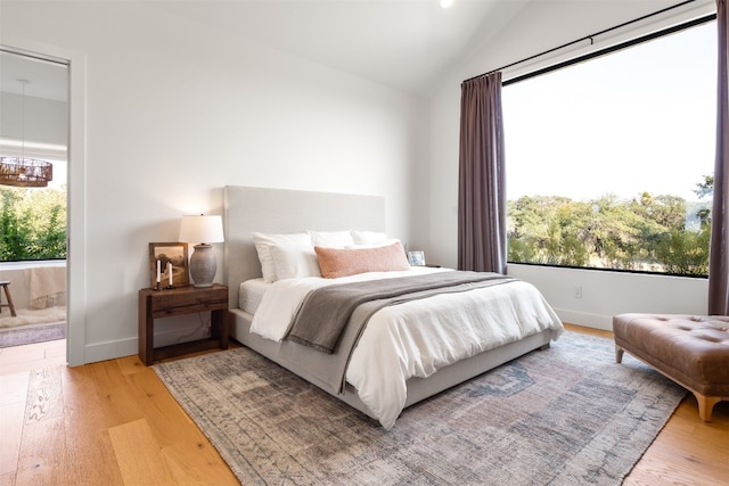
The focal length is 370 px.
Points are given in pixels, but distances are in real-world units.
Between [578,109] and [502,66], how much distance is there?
98 centimetres

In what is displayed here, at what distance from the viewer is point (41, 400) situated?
2176mm

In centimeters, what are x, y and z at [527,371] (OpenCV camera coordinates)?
(115, 90, 259)

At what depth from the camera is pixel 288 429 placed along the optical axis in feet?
6.01

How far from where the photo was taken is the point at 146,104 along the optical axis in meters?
3.00

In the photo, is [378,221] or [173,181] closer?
[173,181]

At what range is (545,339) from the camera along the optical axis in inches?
119

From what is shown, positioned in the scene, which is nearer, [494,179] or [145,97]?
[145,97]

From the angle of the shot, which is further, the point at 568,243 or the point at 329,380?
the point at 568,243

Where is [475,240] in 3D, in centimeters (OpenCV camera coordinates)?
(135, -3, 449)

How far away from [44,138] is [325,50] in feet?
12.6

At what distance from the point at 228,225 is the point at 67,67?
5.26 ft

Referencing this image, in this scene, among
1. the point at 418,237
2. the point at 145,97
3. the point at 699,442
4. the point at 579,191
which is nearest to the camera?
the point at 699,442

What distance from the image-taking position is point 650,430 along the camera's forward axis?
1.85 meters

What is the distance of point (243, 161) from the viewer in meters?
3.57

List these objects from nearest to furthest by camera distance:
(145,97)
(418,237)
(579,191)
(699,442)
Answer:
(699,442), (145,97), (579,191), (418,237)

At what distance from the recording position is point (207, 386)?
235 centimetres

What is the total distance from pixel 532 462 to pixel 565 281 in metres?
2.79

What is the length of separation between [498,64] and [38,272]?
6.01 metres

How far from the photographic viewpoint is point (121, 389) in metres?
2.32

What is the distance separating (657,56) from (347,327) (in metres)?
3.76

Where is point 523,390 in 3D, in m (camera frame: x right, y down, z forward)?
(0.98, 0.92, 2.29)

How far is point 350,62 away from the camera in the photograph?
13.8 feet
